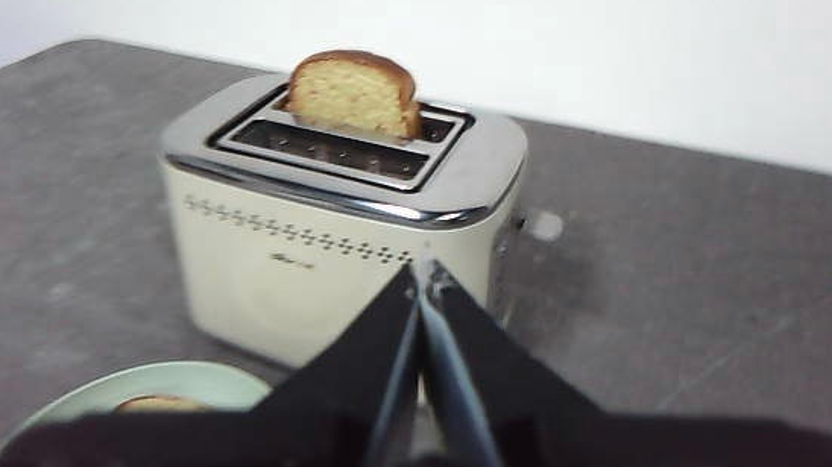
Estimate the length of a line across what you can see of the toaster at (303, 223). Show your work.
True size ≈ 22.1 cm
Edge pixels: (168, 198), (493, 258)
Size in the image = sqrt((493 - 168)^2 + (258 - 198)^2) = 330 px
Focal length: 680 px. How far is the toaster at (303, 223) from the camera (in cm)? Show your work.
Distance = focal length * true size / size in the image = 680 * 22.1 / 330 = 45.5 cm
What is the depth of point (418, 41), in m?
0.881
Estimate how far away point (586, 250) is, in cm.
65.3
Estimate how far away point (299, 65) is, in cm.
50.4
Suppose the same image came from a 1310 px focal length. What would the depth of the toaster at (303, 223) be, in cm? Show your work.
Distance = focal length * true size / size in the image = 1310 * 22.1 / 330 = 87.7 cm
